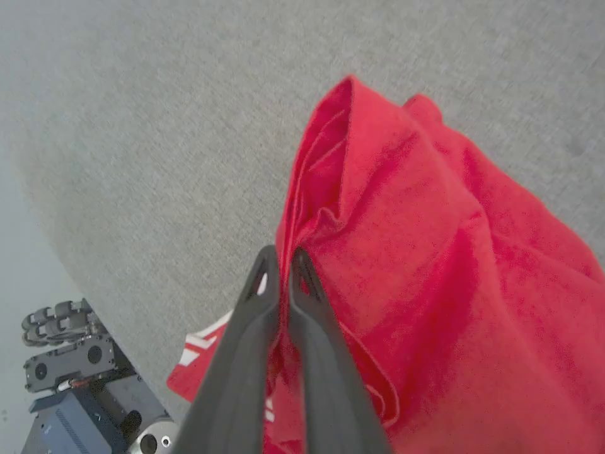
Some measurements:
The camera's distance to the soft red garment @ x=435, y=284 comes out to 12.0 cm.
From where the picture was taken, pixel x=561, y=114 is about 13.1 cm away.
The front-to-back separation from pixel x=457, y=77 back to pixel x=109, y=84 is 5.4 cm.
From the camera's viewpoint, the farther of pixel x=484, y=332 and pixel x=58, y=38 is pixel x=58, y=38.
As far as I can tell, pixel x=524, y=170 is 13.1 cm from the camera.
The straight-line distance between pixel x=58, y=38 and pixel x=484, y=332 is 33.4 cm.
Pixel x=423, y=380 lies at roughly 12.0 cm from the camera.
